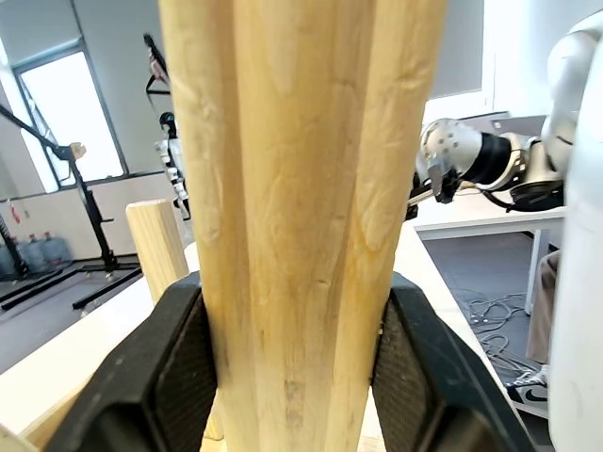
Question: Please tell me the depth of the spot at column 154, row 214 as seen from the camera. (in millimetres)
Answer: 226 millimetres

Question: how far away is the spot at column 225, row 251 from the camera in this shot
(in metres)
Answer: 0.062 metres

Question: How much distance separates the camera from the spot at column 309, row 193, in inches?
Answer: 2.2 inches

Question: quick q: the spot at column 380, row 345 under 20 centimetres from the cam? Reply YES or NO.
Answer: YES

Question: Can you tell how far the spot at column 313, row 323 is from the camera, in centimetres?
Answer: 6.8 centimetres

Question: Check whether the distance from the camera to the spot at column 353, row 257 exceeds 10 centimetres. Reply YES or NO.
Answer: NO

